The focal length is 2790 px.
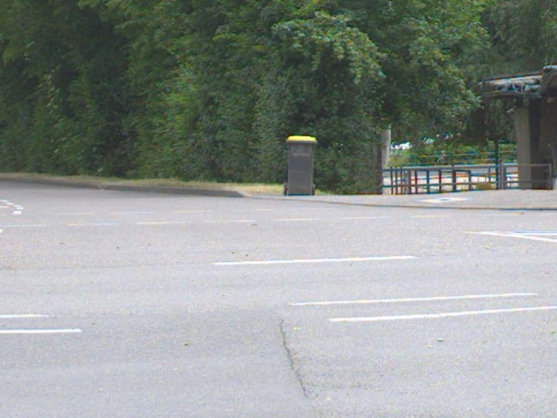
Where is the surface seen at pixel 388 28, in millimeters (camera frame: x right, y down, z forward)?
(1885, -3076, 47871)

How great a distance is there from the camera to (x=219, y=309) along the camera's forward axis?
16449mm

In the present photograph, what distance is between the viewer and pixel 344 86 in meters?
48.1

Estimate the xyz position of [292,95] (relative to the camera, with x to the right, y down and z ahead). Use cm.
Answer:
(24, -198, 4905)

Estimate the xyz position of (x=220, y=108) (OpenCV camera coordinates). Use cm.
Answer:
(-127, -217, 6119)

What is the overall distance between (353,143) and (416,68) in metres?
2.39

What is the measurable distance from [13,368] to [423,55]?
3630 centimetres

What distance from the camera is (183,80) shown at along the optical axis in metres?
69.7

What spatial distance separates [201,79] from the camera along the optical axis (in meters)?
65.5

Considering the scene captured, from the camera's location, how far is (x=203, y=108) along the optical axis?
62.9 m

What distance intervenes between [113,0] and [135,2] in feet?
10.0

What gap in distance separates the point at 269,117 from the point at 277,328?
36.4m

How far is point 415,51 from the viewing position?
162ft

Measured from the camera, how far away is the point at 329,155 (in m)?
43.3

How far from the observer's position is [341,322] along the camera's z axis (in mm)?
15620

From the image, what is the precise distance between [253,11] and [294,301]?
1420 inches

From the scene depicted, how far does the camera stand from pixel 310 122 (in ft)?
157

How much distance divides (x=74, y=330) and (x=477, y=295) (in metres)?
2.87
